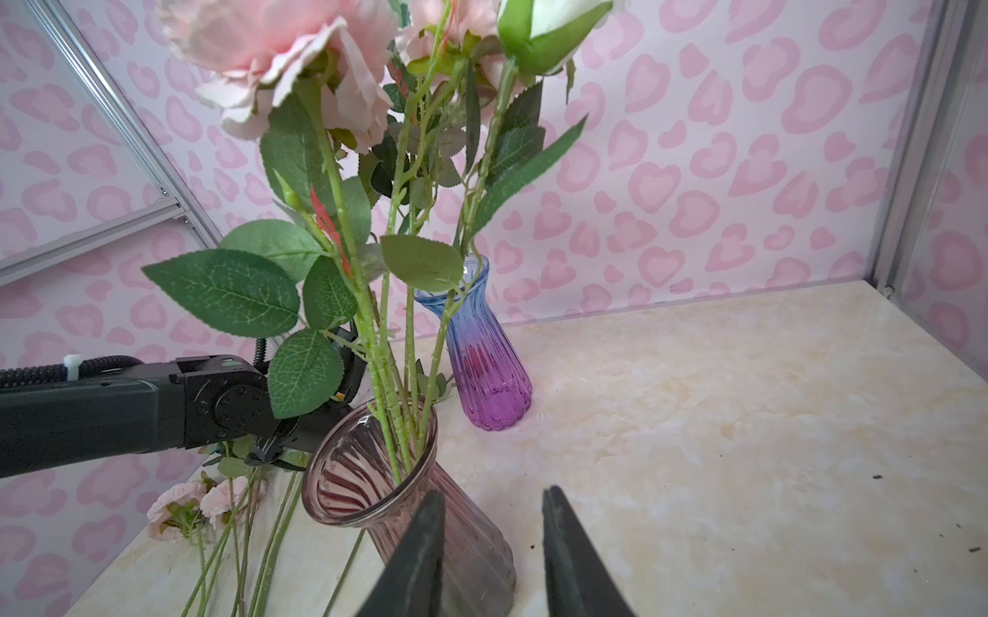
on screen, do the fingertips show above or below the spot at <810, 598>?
above
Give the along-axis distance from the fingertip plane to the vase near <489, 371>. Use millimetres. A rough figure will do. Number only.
300
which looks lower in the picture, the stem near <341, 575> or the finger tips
the stem near <341, 575>
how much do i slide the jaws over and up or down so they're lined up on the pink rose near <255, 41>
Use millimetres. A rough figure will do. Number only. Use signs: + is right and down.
[-72, -109]
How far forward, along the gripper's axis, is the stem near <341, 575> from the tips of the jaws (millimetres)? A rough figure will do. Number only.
165
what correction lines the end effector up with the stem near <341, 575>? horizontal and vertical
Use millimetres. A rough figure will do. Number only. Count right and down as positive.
[-169, +344]
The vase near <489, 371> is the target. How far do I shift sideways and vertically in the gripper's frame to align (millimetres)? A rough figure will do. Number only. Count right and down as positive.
[+2, +177]
